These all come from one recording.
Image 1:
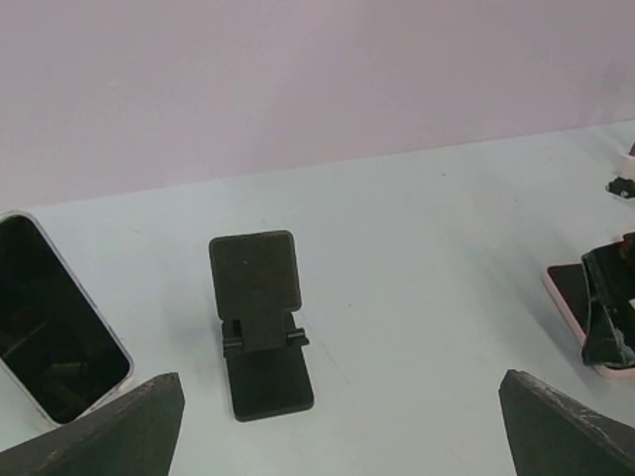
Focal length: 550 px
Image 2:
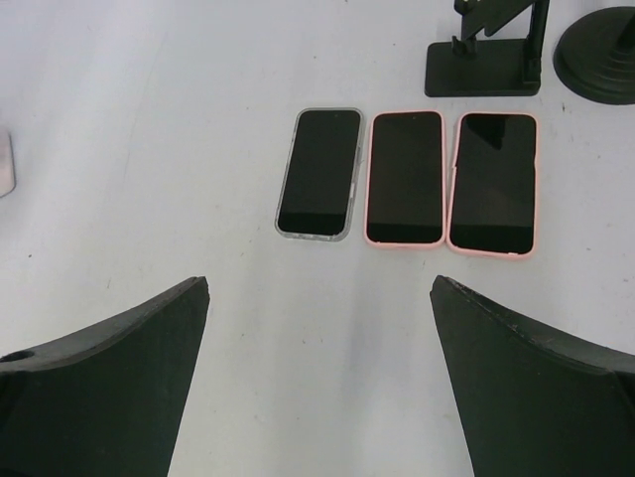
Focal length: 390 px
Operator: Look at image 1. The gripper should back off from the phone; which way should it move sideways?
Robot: Right.
